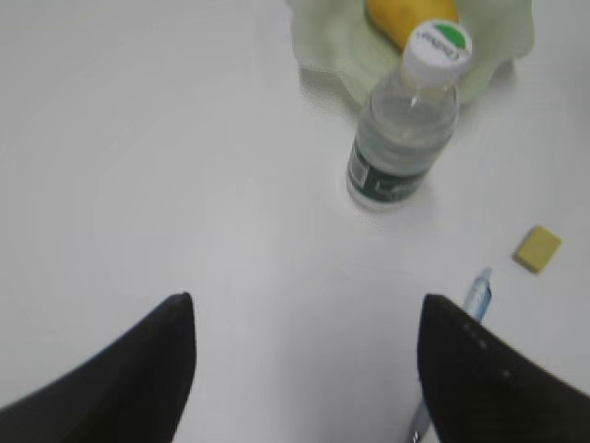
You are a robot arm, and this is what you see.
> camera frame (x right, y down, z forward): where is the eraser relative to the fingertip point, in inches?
7.2, 0.1, 8.9
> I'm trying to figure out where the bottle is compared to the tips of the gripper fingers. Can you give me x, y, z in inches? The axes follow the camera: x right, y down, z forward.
2.4, -2.8, 5.9
